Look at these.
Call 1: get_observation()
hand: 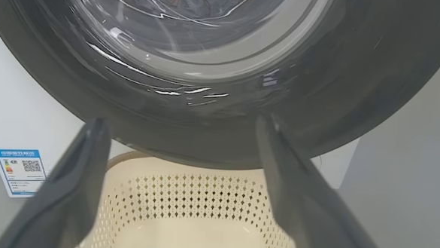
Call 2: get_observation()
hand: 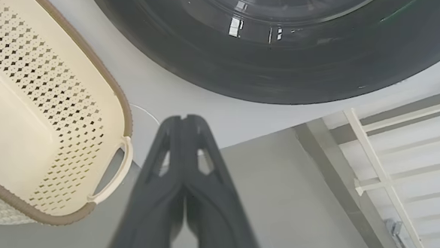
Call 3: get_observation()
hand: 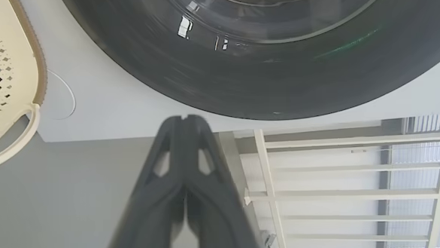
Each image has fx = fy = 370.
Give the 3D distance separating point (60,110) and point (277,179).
128.8 cm
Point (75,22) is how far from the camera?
45.3 cm
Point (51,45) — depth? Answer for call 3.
48.1 cm
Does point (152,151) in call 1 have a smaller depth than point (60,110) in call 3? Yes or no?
yes
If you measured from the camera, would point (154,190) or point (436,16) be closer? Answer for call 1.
point (436,16)
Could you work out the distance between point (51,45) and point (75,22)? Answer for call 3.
5.7 cm
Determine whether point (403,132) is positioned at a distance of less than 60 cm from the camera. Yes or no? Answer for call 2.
no
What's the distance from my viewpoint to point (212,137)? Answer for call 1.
41.7 cm
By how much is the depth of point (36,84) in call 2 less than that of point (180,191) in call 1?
8.9 cm
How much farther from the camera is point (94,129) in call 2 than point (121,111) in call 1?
9.8 cm
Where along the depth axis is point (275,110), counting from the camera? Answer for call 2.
53.8 cm
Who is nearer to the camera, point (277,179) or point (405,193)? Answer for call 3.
point (405,193)
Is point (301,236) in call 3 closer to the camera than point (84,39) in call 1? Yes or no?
no
